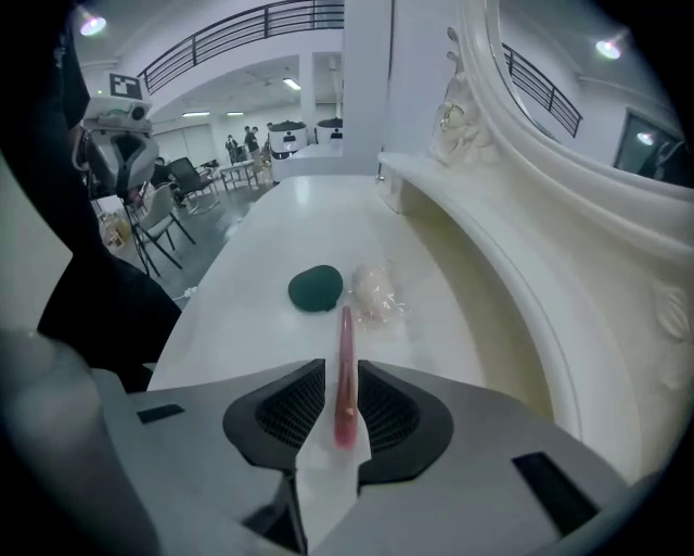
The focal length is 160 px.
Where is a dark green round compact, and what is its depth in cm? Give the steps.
Position in the image: (317, 288)
Edge pixels: (288, 288), (342, 288)
Size in the image = 342 - 288 = 54 px
Physical size ≈ 5.8 cm
Distance = focal length × physical size / size in the image = 160 × 5.8 / 54 = 17.2 cm
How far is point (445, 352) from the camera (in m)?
0.129
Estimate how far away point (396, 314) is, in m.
0.157
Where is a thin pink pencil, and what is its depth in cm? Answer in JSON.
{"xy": [345, 408], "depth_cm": 10.1}
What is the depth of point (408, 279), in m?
0.188
